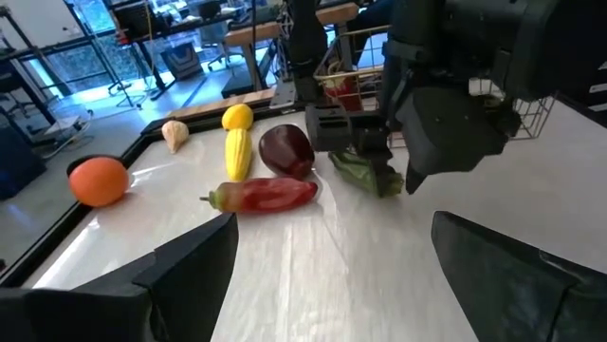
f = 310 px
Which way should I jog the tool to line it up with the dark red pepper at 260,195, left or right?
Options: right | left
left
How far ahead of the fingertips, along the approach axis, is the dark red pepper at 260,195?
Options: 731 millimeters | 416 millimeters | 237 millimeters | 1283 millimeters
237 millimeters
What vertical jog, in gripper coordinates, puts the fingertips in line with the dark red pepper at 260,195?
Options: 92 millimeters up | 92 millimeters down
92 millimeters down
